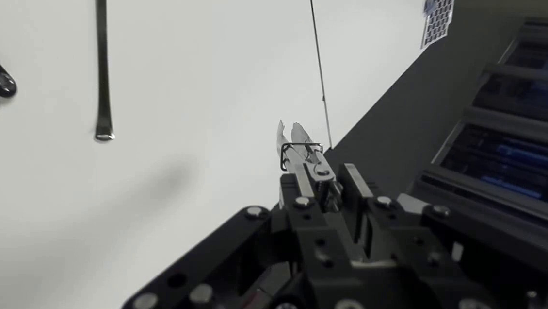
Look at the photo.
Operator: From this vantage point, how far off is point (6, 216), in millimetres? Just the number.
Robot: 345
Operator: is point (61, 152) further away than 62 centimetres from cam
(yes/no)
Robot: no
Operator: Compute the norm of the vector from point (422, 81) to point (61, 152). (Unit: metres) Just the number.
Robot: 3.659
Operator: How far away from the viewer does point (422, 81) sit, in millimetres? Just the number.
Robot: 3476
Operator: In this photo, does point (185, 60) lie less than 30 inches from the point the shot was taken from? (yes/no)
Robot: yes
